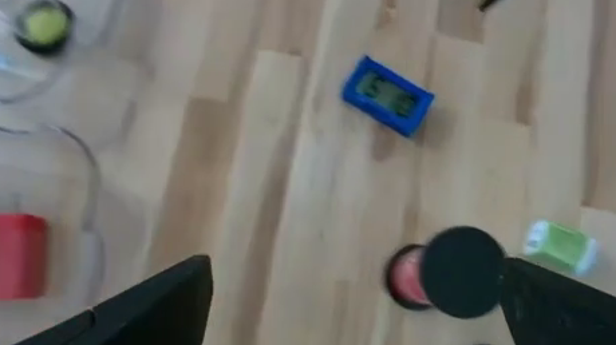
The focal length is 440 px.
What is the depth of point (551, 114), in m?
0.340
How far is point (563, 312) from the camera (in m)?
0.082
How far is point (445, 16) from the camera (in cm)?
35.3
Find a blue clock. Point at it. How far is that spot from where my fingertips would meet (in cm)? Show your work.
Where the fingertips would meet: pixel (355, 283), depth ≈ 11.0 cm
Blue clock: pixel (379, 91), depth ≈ 32.6 cm
Forward = object depth − fingertip depth = 32.6 − 11.0 = 21.6 cm
Right of the fingertips ≈ 3.8 cm
Down from the fingertips ≈ -10.7 cm
Total distance = √(forward² + right² + down²) = √(21.6² + 3.8² + (-10.7)²) = 24.4 cm
